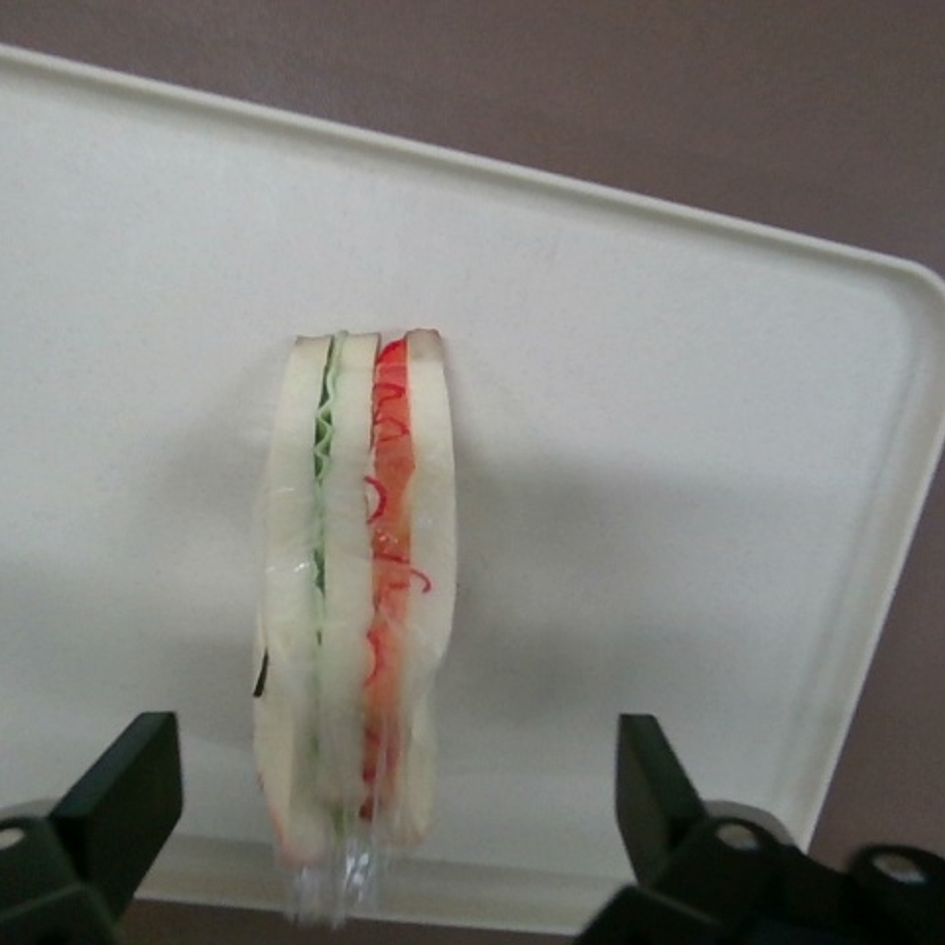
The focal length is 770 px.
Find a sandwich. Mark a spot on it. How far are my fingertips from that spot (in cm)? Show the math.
Where the fingertips would meet: at (405, 727), depth ≈ 16.3 cm
Sandwich: at (357, 630), depth ≈ 18.1 cm
Ahead = object depth - fingertip depth = 18.1 - 16.3 = 1.8 cm
Right of the fingertips ≈ -1.3 cm
Down from the fingertips ≈ -1.7 cm
Total distance = √(ahead² + right² + down²) = √(1.8² + (-1.3)² + (-1.7)²) = 2.8 cm
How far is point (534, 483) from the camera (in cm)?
26.1
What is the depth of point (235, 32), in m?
0.222
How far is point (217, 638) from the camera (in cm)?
26.2
